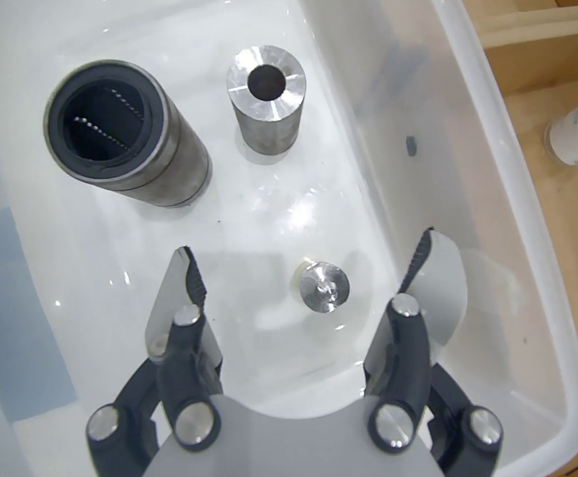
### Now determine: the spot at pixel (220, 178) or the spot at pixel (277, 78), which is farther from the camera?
Between the spot at pixel (220, 178) and the spot at pixel (277, 78), the more distant from the lens is the spot at pixel (220, 178).

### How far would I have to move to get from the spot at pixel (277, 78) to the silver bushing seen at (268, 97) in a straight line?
distance from the spot at pixel (277, 78) to the silver bushing seen at (268, 97) is roughly 1.0 cm

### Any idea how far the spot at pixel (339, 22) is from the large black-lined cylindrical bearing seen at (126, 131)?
The large black-lined cylindrical bearing seen at (126, 131) lies at a distance from the spot at pixel (339, 22) of about 13.4 cm.

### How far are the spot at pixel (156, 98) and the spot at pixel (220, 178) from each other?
Going straight from the spot at pixel (156, 98) to the spot at pixel (220, 178) covers 7.4 cm.

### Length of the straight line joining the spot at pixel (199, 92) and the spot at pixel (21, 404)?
The distance of the spot at pixel (199, 92) from the spot at pixel (21, 404) is about 24.4 cm.

